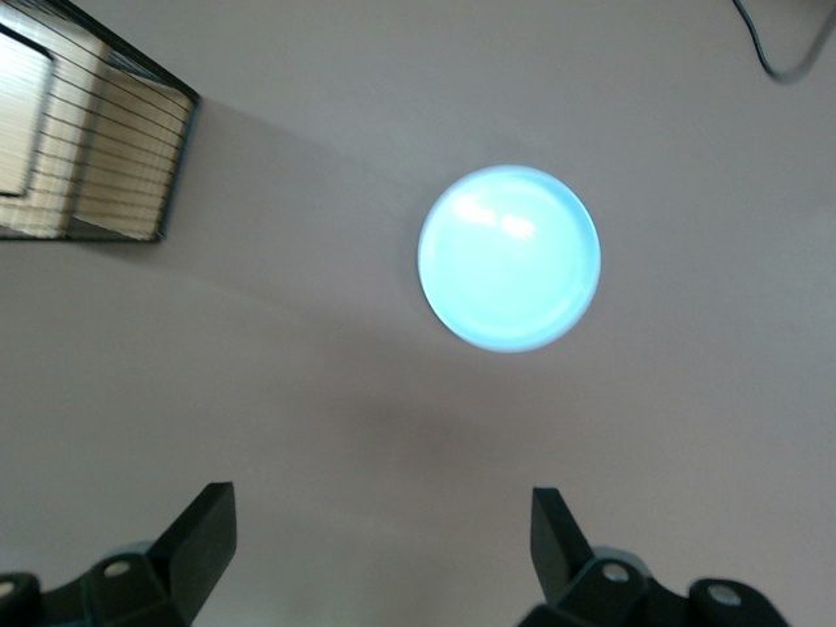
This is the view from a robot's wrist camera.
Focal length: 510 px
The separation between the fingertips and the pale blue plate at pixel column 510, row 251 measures 0.399 meters.
